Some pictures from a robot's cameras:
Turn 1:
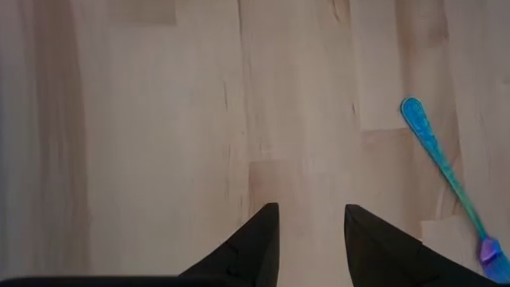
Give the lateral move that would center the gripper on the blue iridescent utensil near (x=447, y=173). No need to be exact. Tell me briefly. 122 millimetres to the right or so.
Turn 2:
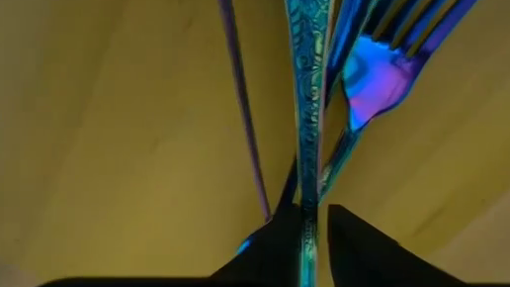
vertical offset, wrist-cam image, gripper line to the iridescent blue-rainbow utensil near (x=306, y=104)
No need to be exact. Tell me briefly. Should be 41 millimetres up.
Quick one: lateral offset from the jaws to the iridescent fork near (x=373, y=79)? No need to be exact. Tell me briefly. 15 millimetres to the right, approximately.
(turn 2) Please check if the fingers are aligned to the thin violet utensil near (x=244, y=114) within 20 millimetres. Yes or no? No
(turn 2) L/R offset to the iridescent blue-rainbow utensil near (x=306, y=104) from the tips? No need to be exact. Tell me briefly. Close to 6 millimetres to the left.
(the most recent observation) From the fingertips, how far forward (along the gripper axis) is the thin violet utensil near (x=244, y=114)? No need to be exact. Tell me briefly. Around 13 millimetres forward.
